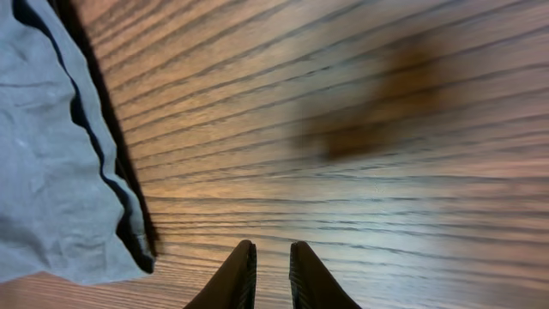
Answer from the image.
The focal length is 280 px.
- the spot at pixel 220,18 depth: 11 cm.
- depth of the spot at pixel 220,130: 13 cm.
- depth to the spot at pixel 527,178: 10 cm.
